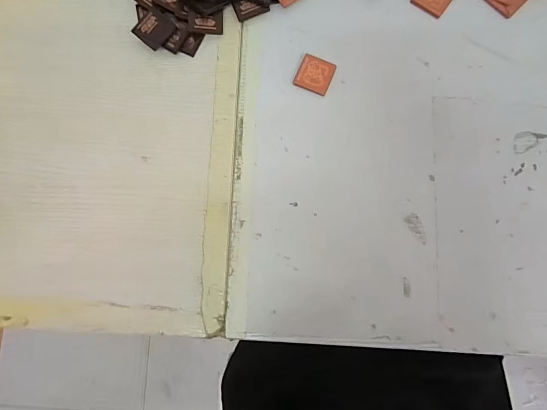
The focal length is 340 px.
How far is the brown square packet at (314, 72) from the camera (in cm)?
33.3
